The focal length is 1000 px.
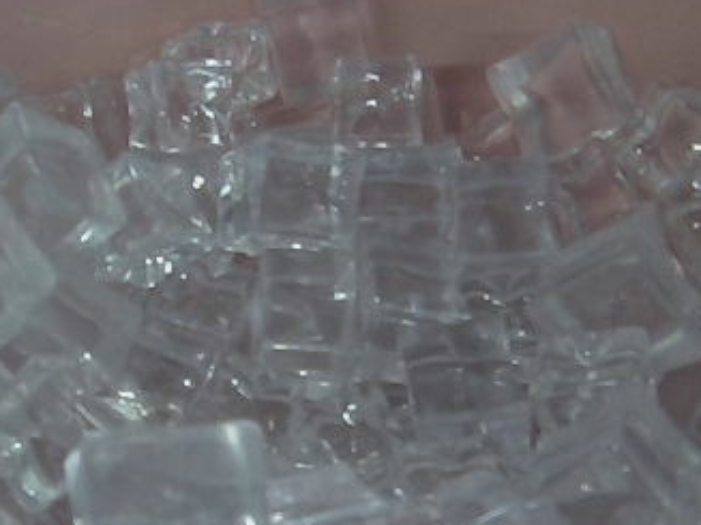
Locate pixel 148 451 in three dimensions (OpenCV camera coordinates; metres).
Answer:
(-0.027, 0.025, 0.130)

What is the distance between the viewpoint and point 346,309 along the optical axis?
19.4cm

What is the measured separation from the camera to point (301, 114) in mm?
230

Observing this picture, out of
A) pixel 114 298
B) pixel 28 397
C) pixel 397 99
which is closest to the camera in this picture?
pixel 28 397

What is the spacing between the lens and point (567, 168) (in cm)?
22.1

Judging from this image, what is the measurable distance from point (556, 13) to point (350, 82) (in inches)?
1.86

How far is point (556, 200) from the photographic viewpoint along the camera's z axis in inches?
8.49

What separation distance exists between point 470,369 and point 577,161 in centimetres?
5.6

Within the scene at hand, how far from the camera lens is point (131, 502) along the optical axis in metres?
0.127

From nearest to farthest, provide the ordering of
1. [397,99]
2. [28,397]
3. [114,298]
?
1. [28,397]
2. [114,298]
3. [397,99]

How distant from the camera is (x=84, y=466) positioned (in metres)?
0.128

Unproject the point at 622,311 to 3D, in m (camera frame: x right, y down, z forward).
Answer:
(0.050, 0.009, 0.193)

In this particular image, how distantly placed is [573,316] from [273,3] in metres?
0.097

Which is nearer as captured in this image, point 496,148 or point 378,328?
point 378,328

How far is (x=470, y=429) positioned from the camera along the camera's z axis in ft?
0.613

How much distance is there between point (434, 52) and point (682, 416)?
0.336 ft

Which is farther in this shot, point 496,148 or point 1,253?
point 496,148

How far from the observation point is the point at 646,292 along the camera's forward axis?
192 millimetres

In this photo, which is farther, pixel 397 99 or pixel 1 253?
pixel 397 99

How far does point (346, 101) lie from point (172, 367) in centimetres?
7.2

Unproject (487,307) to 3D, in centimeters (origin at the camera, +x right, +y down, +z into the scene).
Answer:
(2.7, 0.9, 20.1)

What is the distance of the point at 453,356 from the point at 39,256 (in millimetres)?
80

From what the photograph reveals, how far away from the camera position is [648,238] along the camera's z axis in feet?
0.639
